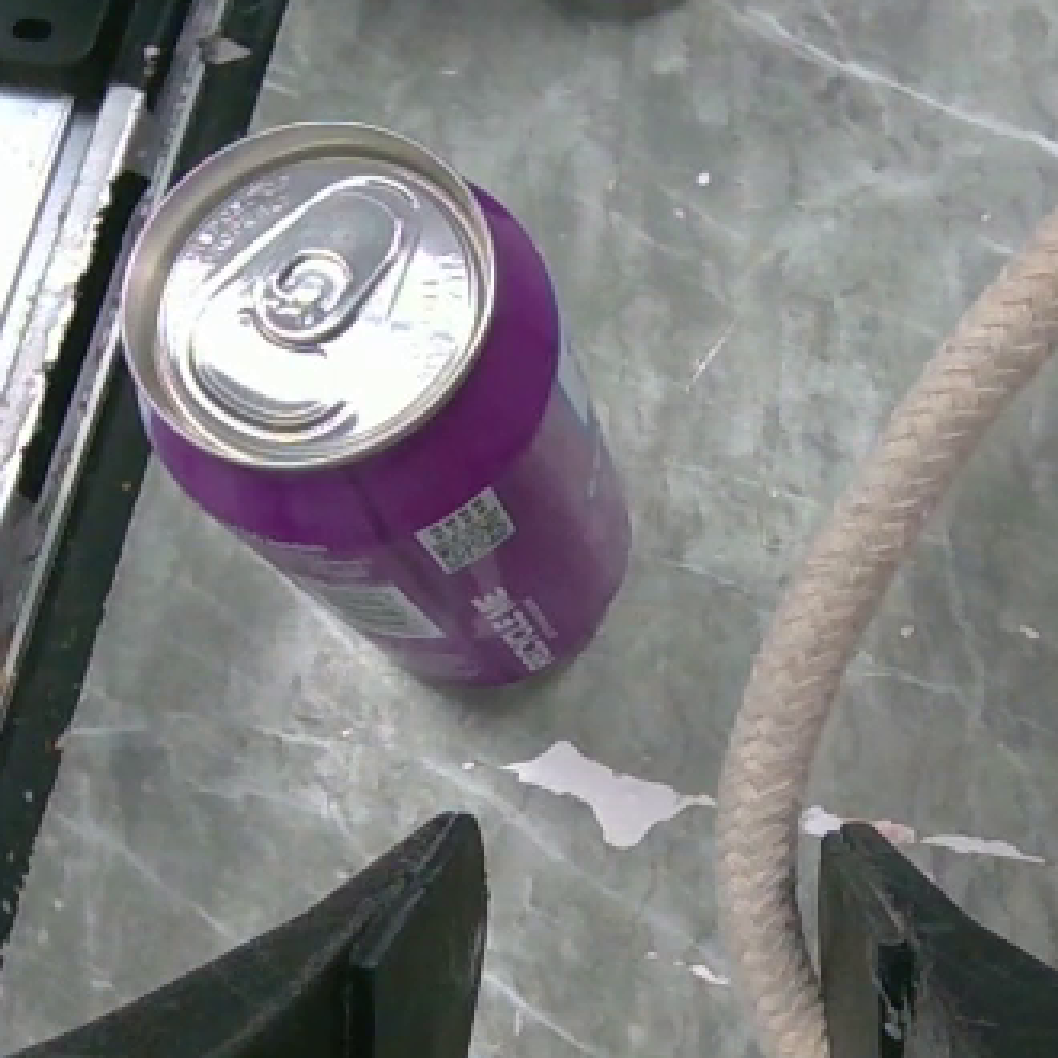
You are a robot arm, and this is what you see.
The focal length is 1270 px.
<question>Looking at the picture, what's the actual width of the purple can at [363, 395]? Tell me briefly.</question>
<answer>For the purple can at [363, 395], the width is 61 mm.</answer>
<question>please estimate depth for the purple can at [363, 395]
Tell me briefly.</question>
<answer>Relative to the camera, the purple can at [363, 395] sits at a depth of 173 mm.</answer>
